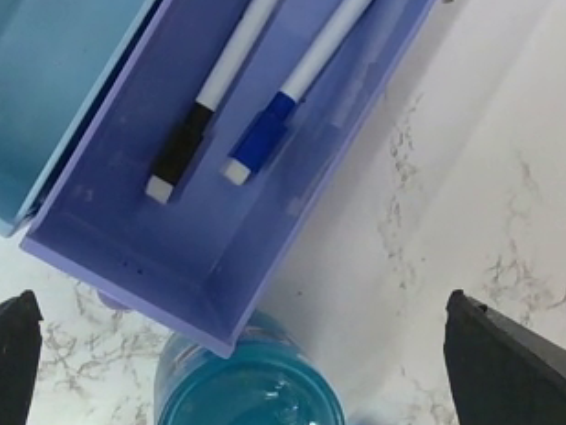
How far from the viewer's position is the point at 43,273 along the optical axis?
0.289 metres

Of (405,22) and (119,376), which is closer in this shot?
(405,22)

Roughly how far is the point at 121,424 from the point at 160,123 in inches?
5.01

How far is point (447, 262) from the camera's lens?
1.042ft

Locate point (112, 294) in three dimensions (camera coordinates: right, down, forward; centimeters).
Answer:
(-5.2, 2.5, 21.4)

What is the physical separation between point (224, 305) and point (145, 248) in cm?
5.2

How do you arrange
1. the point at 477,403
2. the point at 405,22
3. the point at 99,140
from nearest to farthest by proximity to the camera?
the point at 477,403 → the point at 405,22 → the point at 99,140

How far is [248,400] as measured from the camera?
23.4 centimetres

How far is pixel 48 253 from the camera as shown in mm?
209

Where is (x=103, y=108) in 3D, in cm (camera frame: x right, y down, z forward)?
(-5.5, -3.1, 21.6)

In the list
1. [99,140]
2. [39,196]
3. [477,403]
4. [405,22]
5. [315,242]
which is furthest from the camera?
[315,242]

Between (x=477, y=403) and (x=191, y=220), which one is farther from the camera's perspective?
(x=191, y=220)

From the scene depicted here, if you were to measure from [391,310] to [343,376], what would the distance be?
0.035m

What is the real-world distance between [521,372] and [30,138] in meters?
0.226

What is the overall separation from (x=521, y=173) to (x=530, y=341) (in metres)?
0.217

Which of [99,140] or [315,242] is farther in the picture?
[315,242]

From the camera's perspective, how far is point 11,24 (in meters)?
0.276

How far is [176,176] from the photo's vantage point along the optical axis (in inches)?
10.86

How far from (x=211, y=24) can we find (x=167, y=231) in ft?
0.281

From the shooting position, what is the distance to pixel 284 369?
236mm

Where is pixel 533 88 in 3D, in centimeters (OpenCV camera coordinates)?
(10.9, -5.4, 31.7)

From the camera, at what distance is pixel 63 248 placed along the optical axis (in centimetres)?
22.0

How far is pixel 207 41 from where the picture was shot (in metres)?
0.289
